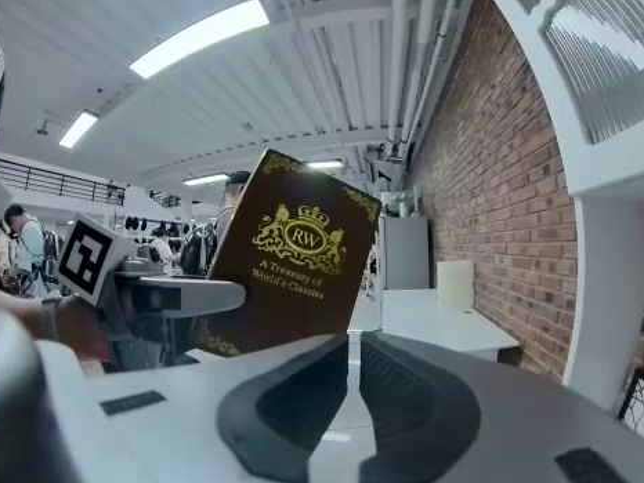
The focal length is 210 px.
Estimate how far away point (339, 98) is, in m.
2.241
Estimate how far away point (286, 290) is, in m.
0.200
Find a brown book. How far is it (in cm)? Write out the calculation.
Location: (286, 260)
Edges: (219, 243), (357, 293)
Size in the image = sqrt((357 - 219)^2 + (293 - 243)^2) = 147 px
Physical size ≈ 15.4 cm
Depth = focal length * physical size / size in the image = 210 * 15.4 / 147 = 22.0 cm
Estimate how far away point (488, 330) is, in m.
0.907
